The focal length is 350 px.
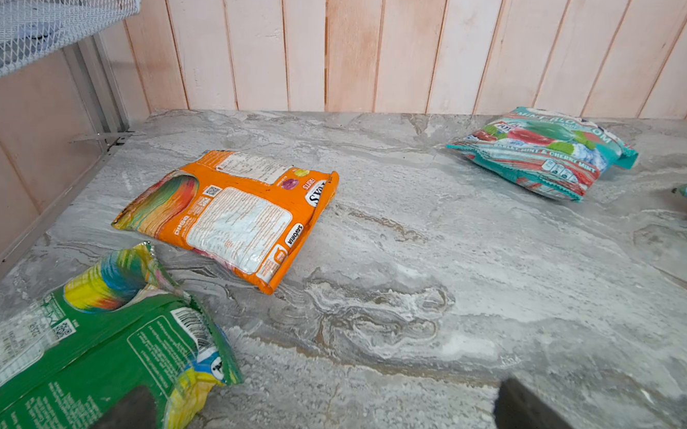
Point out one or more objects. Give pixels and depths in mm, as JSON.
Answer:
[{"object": "green pouch", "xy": [44, 377], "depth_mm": 164}, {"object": "teal pouch", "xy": [546, 153], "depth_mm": 347}, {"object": "orange pouch", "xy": [230, 216], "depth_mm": 265}]

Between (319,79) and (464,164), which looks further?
(319,79)

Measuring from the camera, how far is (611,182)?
37.4 cm

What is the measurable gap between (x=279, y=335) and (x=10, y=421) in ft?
0.437

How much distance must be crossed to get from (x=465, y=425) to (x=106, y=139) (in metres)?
0.461

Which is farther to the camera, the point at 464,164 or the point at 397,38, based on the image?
the point at 397,38

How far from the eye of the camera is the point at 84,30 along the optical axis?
25.8 centimetres

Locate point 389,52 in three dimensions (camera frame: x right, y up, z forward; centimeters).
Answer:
(5.5, 19.1, 43.2)

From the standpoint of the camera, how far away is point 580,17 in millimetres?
421

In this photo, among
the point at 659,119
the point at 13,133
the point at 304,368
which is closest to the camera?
the point at 304,368

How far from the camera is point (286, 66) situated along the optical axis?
43.6 centimetres

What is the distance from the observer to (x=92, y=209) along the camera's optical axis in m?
0.305

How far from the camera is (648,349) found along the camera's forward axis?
0.233m

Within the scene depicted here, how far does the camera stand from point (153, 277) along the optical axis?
23.0 cm

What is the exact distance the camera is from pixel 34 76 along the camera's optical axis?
13.58 inches

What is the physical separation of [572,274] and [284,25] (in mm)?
381

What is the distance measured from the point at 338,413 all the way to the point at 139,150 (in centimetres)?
34.3

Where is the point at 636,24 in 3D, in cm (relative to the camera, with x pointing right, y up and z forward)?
(34.8, 21.3, 42.8)
